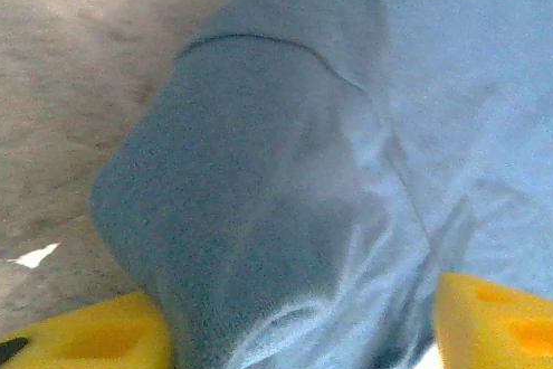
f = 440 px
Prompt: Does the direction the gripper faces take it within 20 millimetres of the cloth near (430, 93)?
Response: nope

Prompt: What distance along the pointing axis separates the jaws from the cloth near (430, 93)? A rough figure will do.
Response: 3 inches

